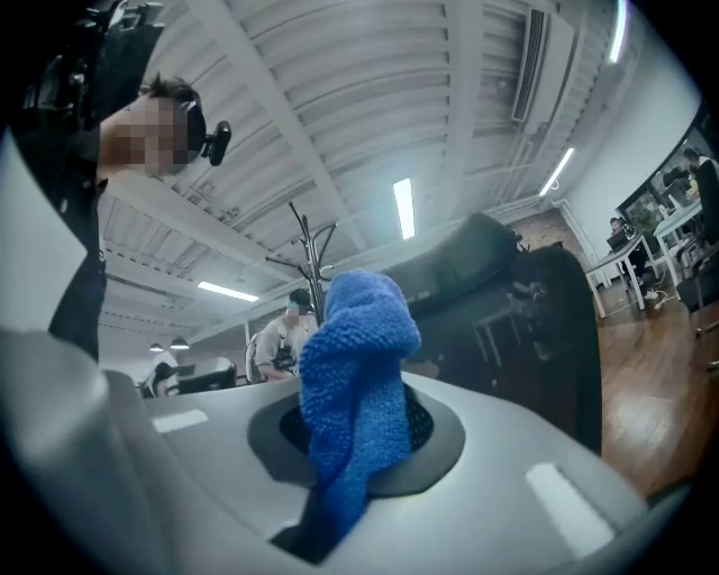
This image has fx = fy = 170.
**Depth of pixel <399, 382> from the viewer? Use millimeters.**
I'd estimate 70 mm.

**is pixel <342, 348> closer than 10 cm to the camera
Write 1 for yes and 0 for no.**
1

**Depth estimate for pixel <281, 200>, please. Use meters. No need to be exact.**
It's roughly 1.96 m from the lens.

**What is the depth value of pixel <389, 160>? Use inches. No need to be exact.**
Pixel <389, 160> sits about 72 in away.

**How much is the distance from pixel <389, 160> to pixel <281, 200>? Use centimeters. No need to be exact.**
Straight line: 146 cm.

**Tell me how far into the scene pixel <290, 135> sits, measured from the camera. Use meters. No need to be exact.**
I'd say 1.15 m.

